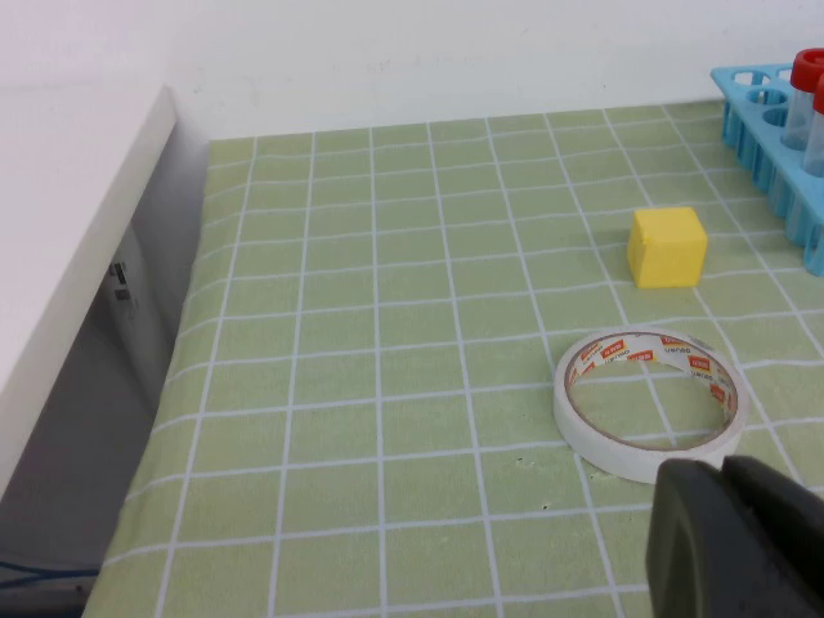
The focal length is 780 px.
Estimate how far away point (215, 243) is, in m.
0.59
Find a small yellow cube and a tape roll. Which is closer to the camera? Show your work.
Small yellow cube: at (667, 237), depth ≈ 48.8 cm
Tape roll: at (636, 462), depth ≈ 38.5 cm
Comparison: 38.5 < 48.8
Closer to the camera: tape roll
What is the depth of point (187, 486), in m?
0.41
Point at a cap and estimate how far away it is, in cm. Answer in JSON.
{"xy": [805, 65], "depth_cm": 49.3}
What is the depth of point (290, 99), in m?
0.70
